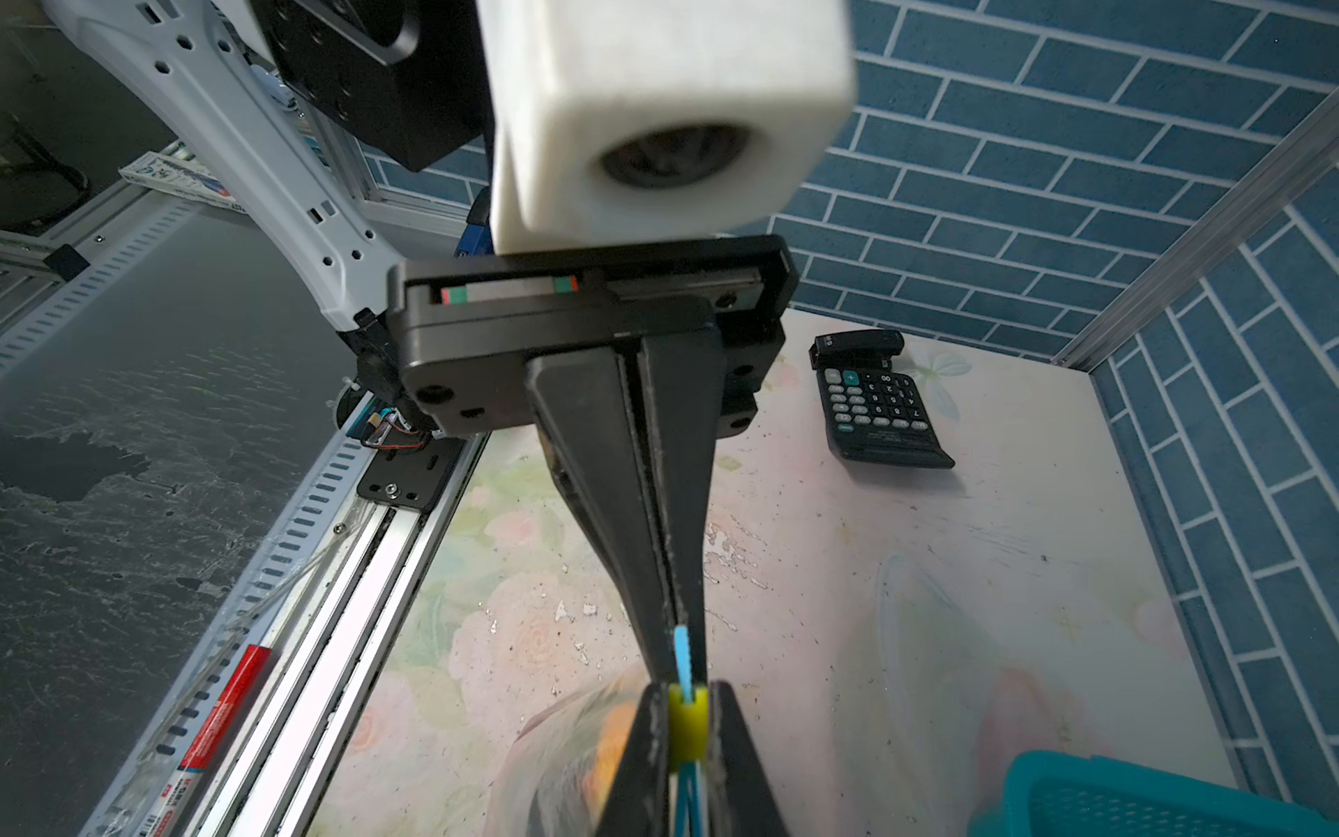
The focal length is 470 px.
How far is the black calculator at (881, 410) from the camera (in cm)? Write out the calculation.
Real size: about 15.4 cm
Edges: (864, 331), (894, 464)
Apparent size = sqrt((894 - 864)^2 + (464 - 331)^2) = 136 px
Distance from the camera = focal length * real size / apparent size = 470 * 15.4 / 136 = 53.2 cm
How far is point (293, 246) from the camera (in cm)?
31.3
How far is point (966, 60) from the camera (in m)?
0.44
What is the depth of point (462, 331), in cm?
9.7
